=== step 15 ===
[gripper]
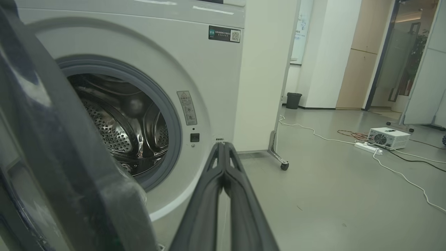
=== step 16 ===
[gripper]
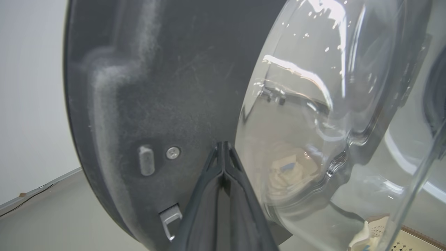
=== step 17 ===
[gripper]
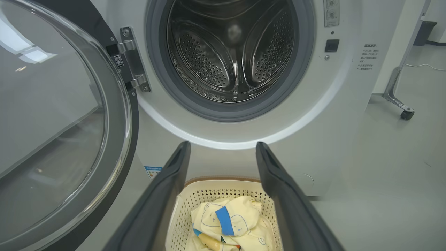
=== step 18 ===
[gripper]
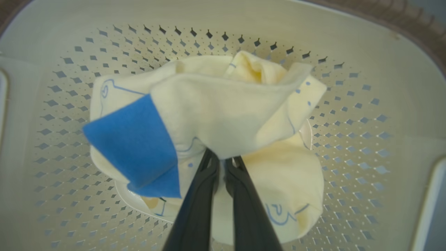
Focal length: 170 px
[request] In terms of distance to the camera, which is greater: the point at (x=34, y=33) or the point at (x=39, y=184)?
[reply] the point at (x=39, y=184)
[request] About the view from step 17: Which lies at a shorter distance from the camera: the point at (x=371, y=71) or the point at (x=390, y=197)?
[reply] the point at (x=371, y=71)
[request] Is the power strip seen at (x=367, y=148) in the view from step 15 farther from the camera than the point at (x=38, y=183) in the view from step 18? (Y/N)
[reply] Y
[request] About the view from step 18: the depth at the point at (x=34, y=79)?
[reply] 13 cm
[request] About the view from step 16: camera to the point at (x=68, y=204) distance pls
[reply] 46 cm
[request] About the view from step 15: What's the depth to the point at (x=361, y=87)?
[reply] 354 cm
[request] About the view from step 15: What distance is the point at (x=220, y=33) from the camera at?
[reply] 33 cm
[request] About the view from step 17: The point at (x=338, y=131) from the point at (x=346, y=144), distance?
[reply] 5 cm
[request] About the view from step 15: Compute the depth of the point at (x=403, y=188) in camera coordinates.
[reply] 104 cm
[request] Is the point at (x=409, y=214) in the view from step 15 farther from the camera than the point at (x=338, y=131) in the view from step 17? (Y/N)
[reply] Y
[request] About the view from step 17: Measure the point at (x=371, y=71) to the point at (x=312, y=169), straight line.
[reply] 27 cm
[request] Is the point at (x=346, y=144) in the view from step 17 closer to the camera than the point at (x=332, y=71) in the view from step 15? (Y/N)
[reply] Y
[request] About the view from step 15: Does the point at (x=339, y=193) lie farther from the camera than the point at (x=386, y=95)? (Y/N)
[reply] N
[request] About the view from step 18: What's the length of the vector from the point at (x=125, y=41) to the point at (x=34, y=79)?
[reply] 8 cm
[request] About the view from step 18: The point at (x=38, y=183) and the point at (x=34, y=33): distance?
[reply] 12 cm
